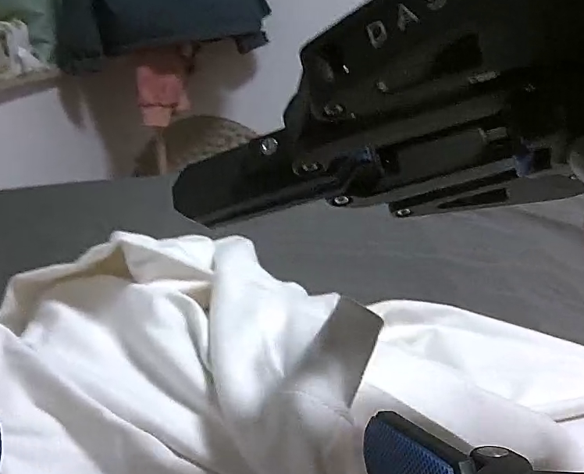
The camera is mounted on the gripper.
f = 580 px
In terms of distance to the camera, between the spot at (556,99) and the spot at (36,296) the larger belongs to the spot at (36,296).
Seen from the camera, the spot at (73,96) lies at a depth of 161.2 cm.
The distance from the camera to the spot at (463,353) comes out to 33.7 cm.
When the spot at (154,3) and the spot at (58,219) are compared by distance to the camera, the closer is the spot at (58,219).
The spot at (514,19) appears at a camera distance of 10.9 cm.
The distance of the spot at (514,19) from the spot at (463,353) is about 26.1 cm.
